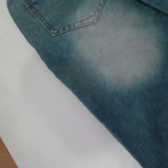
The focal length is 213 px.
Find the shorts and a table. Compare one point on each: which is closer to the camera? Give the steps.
Shorts: at (137, 70), depth ≈ 20.8 cm
Table: at (38, 117), depth ≈ 24.1 cm
Comparison: 20.8 < 24.1
Answer: shorts
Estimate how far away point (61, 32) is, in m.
0.258
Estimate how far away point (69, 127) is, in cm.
22.1
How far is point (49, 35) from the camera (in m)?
0.263
